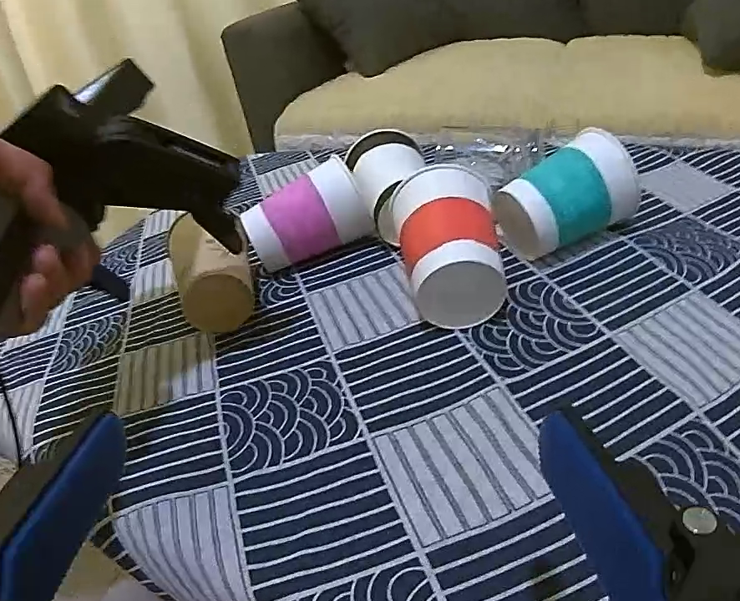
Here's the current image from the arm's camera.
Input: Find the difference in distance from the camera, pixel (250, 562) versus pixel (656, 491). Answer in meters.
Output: 0.123
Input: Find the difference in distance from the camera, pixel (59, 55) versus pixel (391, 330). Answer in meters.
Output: 0.496
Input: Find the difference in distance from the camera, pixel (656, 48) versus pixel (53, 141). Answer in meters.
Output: 0.644
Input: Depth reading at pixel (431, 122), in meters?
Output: 0.865
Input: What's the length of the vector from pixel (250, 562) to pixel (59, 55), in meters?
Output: 1.043
